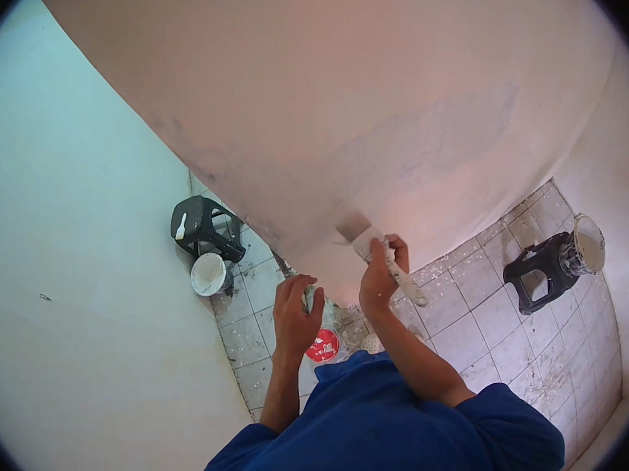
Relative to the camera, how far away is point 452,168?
452 mm

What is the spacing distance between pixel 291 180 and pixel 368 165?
0.395 feet

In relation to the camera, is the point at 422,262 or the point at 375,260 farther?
the point at 422,262

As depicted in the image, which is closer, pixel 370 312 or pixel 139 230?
pixel 370 312

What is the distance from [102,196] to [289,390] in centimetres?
127.7

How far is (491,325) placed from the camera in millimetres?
1119

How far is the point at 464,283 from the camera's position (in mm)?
1278

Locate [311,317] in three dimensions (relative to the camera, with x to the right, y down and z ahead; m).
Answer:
(-0.004, 0.128, 0.360)

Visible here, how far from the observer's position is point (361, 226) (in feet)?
1.31

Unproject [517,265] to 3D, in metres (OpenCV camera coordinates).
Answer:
(1.251, 0.187, 1.088)

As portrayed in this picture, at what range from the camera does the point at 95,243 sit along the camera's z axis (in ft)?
2.84

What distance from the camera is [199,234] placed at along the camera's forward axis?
1336 mm

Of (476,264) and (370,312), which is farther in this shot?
(476,264)

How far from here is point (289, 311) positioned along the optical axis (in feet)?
1.13

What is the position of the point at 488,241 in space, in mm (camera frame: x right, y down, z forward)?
(1185, 45, 1336)

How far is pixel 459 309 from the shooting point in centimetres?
121.8

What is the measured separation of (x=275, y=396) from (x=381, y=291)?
0.830ft

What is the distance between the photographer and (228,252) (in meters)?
1.57

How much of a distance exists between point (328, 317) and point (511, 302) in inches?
47.54

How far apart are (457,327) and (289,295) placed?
50.87 inches

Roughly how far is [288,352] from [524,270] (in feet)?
5.04
